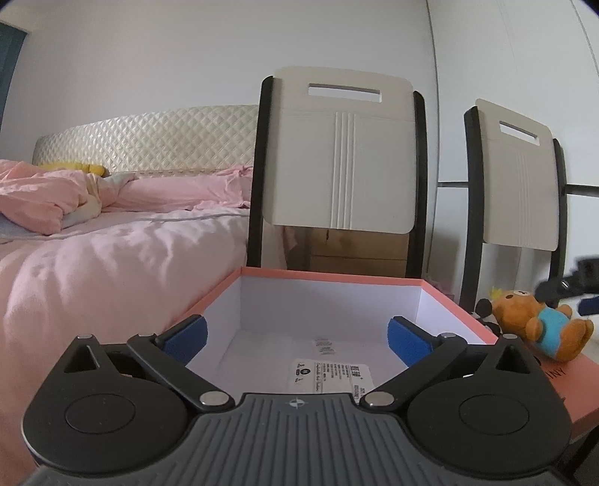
How far off is the point at column 466, row 216 from the point at column 117, row 164? (in centimeters) -> About 174.5cm.
How much distance separates the camera from the point at column 411, row 167? (in centimeters) -> About 49.6cm.
Tell me the distance from the camera to the point at column 318, row 369. (in centimeters) -> About 26.0cm.
Tell me: the point at column 466, row 216 or the point at column 308, row 102, which is nearer the camera? -> The point at column 308, row 102.
Okay, the point at column 117, row 164 versus the point at column 490, row 60: which one's closer to the camera? -> The point at column 490, row 60.
What depth would a depth sensor at the camera report for the point at column 115, row 133? (in centimeters) -> About 122.5cm.
What's the distance between the point at column 318, row 369 and the point at column 115, row 133? (in centimeters) -> About 161.4cm.
